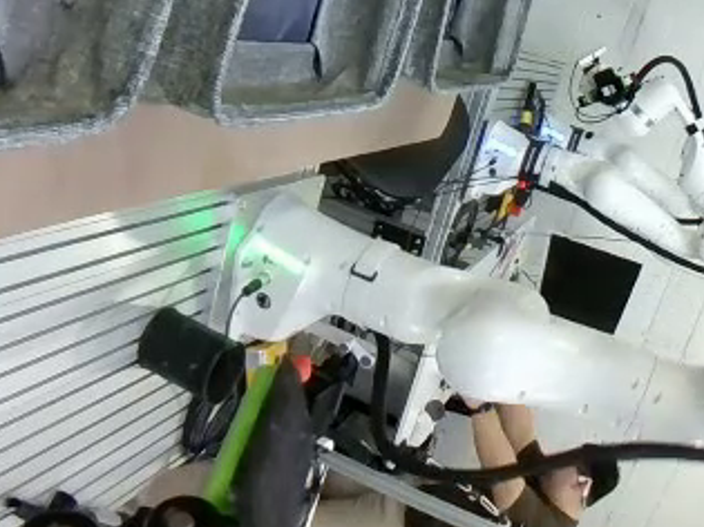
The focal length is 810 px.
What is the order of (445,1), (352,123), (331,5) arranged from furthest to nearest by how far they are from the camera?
(352,123) → (445,1) → (331,5)

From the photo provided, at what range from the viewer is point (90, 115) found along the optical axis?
0.36m

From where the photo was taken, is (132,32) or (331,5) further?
(331,5)

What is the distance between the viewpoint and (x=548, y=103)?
2454mm

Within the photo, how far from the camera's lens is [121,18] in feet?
1.21

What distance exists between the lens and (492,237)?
7.878 ft

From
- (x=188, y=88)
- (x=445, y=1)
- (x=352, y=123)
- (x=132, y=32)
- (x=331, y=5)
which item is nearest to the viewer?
(x=132, y=32)

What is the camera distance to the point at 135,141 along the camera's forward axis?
53.1 centimetres

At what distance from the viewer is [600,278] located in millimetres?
2829

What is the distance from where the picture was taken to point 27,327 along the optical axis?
0.72 m

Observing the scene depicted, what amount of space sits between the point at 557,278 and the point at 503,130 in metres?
1.02

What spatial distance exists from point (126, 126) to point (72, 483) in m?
0.52

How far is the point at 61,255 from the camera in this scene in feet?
2.38

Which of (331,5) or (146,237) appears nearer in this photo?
(331,5)

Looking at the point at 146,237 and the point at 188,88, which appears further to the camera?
the point at 146,237

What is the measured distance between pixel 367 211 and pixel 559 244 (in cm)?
98.3

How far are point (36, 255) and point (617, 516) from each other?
363.9 cm

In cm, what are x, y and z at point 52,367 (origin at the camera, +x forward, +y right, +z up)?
(77.0, -29.9, -10.7)

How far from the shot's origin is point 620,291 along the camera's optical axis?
280.0cm

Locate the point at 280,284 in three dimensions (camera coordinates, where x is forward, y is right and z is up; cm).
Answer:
(103.2, -9.2, -2.8)

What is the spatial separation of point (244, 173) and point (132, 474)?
1.641 feet

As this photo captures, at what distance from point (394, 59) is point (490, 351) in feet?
1.24

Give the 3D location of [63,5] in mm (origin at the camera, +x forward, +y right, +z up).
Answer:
(383, -151, 126)
